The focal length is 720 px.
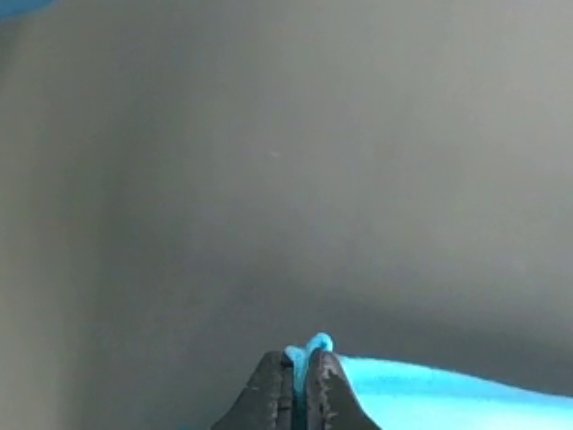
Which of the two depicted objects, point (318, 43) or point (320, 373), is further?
point (318, 43)

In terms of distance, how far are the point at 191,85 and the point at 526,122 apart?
4.04 inches

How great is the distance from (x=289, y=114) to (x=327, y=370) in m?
0.100

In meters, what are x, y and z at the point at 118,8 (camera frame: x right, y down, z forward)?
(-0.046, -0.056, 0.202)

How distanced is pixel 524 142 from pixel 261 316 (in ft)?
0.320

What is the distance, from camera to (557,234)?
225mm

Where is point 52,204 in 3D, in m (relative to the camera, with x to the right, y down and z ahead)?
(-0.064, -0.003, 0.198)

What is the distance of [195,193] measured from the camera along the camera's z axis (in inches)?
8.07

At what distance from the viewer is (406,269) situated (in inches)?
8.50

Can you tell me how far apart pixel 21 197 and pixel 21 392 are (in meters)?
0.054

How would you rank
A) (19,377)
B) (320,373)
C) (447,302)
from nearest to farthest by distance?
(320,373)
(19,377)
(447,302)

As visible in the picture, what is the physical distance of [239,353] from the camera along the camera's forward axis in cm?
20.6

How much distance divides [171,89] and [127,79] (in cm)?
1.2

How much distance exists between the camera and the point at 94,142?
0.200 metres

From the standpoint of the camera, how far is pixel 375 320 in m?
0.214

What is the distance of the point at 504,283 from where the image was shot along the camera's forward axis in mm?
221

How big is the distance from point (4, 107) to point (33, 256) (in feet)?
0.133

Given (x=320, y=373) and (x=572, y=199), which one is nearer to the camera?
(x=320, y=373)

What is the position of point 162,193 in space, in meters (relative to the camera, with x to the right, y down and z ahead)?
(-0.035, -0.006, 0.203)

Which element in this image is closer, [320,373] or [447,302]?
[320,373]

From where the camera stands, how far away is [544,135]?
22.5 centimetres

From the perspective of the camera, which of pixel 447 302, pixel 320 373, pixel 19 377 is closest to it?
pixel 320 373

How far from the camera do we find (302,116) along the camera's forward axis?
0.211m
